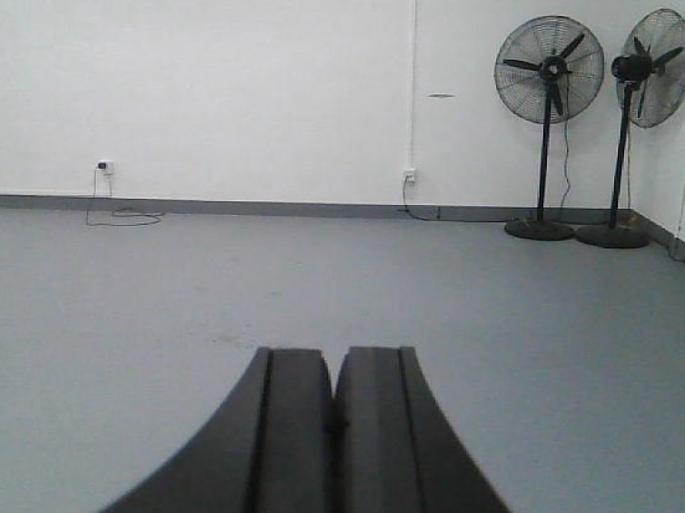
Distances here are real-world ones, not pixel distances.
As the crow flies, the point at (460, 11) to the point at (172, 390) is 2.74 meters.
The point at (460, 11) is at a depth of 3.55 meters.
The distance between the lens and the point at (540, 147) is 3.70 meters.
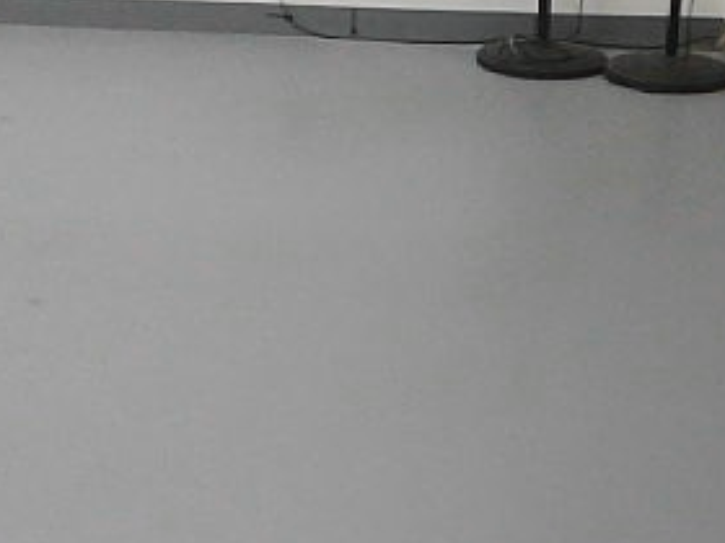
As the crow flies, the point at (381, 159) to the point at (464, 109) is 0.47 meters.
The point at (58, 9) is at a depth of 4.20 meters.
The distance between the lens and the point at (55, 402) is 2.02 meters.
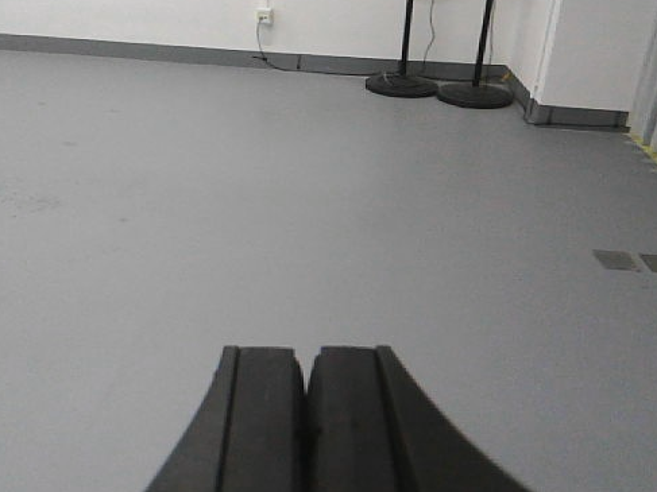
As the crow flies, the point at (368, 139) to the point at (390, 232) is 0.86 meters.
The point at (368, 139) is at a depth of 2.88 meters.
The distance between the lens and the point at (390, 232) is 2.13 meters.
